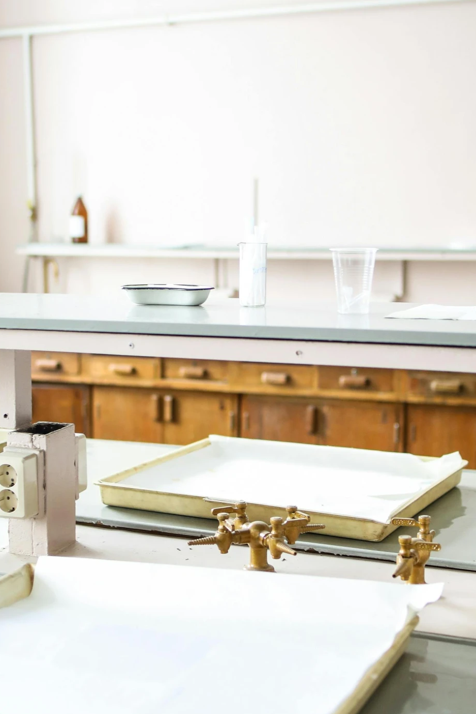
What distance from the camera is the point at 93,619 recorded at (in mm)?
1224

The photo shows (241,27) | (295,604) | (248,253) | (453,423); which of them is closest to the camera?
(295,604)

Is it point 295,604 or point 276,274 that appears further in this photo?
point 276,274

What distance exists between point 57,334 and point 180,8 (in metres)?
3.44

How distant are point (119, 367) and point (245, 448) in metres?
1.95

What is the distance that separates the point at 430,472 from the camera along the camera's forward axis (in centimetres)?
201

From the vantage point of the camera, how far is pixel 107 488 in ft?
6.15

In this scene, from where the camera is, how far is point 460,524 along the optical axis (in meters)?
1.79

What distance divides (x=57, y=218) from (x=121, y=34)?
858mm

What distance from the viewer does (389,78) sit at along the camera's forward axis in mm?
4248

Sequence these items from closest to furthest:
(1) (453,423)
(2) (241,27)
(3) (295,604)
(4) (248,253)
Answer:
(3) (295,604)
(4) (248,253)
(1) (453,423)
(2) (241,27)

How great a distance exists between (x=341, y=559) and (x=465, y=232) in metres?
2.80

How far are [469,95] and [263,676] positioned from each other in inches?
137

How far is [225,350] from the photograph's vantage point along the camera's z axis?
51.2 inches

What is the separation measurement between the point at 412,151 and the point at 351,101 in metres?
0.33

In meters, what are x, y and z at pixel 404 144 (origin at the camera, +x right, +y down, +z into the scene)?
(0.67, -0.85, 4.26)

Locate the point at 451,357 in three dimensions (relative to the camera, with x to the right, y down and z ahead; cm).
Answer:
(24, 0, 120)

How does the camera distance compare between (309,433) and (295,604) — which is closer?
(295,604)

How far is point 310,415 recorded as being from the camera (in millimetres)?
3881

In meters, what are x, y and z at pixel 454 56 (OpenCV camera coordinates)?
(0.84, -1.17, 4.15)

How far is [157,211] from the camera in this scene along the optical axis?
463cm

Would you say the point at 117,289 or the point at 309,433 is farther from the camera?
the point at 117,289

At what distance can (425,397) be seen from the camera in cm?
373
